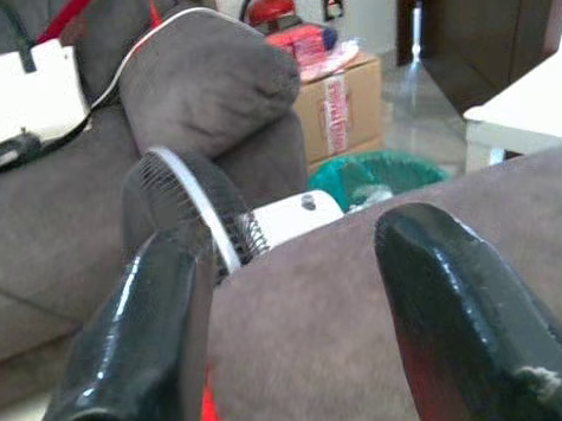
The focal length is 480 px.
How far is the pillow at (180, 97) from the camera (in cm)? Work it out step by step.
Physical size: about 24.4 cm
Edge pixels: (132, 128), (266, 44)
Apparent size = sqrt((266 - 132)^2 + (128 - 44)^2) = 158 px
Distance from the camera = focal length * physical size / apparent size = 480 * 24.4 / 158 = 74.1 cm
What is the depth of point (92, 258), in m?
0.74
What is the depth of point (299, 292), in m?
0.30
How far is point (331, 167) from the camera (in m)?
0.92
